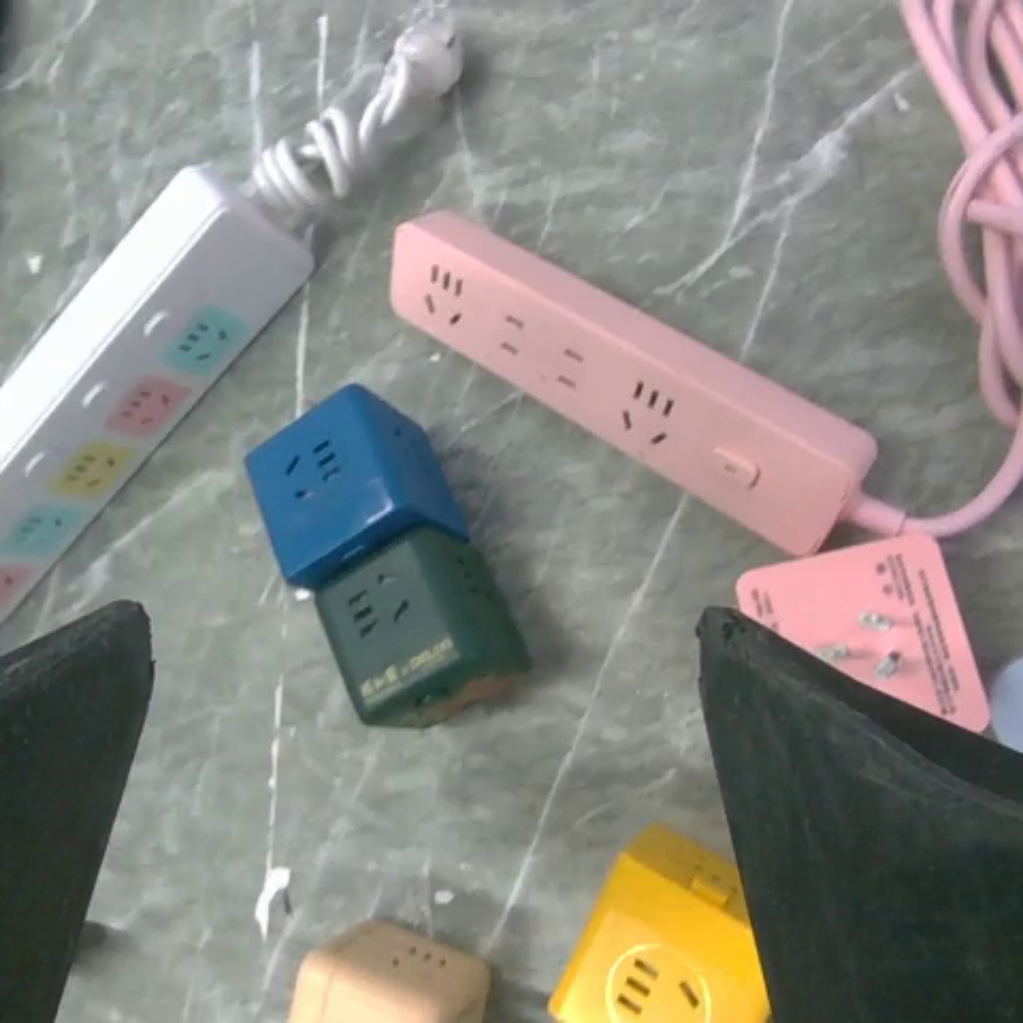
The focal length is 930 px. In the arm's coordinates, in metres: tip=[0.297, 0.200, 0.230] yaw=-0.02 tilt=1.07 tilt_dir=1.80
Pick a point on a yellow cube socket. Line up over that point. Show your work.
Yellow cube socket: pixel (661, 968)
Going straight down, the gripper lands at: (686, 637)
Gap right in the picture ~ 0.000 m
Gap up in the picture ~ -0.102 m
Picture right, in the arm's axes = (cos(yaw), sin(yaw)) = (cos(-0.02), sin(-0.02)) = (1.000, -0.020)
Picture up, in the arm's axes = (-sin(yaw), cos(yaw)) = (0.020, 1.000)
Move = gap right * picture right + gap up * picture up = 0.000 * (1.000, -0.020) + (-0.102) * (0.020, 1.000) = (-0.002, -0.102) m
Goal = tip + move = (0.297, 0.200) + (-0.002, -0.102) = (0.295, 0.098) m
Length of the move = sqrt((-0.002)**2 + (-0.102)**2) = 0.102 m
Lined up already (within 0.02 m)? 0.102 >= 0.02, so no
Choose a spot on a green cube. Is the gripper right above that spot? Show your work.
Green cube: pixel (429, 648)
Going straight down, the gripper lands at: (686, 637)
Gap right in the picture ~ -0.077 m
Gap up in the picture ~ -0.004 m
Picture right, in the arm's axes = (cos(yaw), sin(yaw)) = (cos(-0.02), sin(-0.02)) = (1.000, -0.020)
Picture up, in the arm's axes = (-sin(yaw), cos(yaw)) = (0.020, 1.000)
Move = gap right * picture right + gap up * picture up = -0.077 * (1.000, -0.020) + (-0.004) * (0.020, 1.000) = (-0.077, -0.002) m
Goal = tip + move = (0.297, 0.200) + (-0.077, -0.002) = (0.220, 0.198) m
Length of the move = sqrt((-0.077)**2 + (-0.002)**2) = 0.077 m
Lined up (within 0.02 m)? 0.077 >= 0.02, so no
